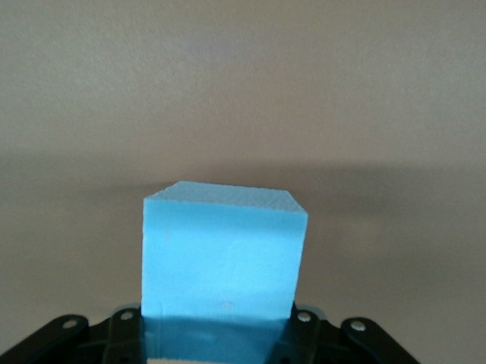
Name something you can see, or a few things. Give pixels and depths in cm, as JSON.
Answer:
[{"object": "blue block", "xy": [224, 254], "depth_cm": 11.0}]

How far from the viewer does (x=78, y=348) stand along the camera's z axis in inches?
3.95

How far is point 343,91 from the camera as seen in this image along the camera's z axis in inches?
6.32

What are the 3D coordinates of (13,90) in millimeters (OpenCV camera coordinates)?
(-127, -51, 160)

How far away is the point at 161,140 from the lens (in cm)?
16.5

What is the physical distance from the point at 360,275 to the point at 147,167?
144 millimetres

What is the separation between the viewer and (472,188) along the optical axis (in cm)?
17.1

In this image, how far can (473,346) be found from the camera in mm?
190

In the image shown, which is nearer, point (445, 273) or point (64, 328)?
point (64, 328)

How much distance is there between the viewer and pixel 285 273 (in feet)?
0.36

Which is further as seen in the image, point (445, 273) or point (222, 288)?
point (445, 273)

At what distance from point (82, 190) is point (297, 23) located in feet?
0.50

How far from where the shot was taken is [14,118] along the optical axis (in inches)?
6.39

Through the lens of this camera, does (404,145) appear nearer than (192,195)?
No

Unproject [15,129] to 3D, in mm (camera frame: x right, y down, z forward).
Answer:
(-129, -30, 164)

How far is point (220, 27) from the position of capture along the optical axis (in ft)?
0.51

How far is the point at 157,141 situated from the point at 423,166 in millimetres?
153

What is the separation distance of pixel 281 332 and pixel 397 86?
0.14 m
